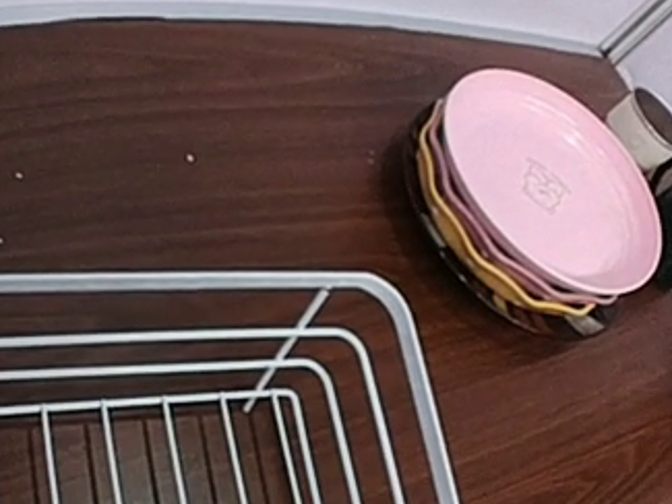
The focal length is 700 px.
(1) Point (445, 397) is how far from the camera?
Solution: Approx. 43.7 cm
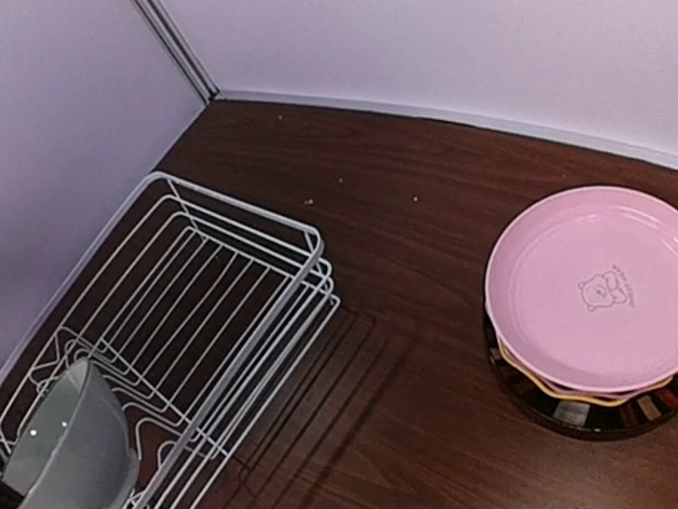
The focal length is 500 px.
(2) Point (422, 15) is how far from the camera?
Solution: Approx. 55.1 cm
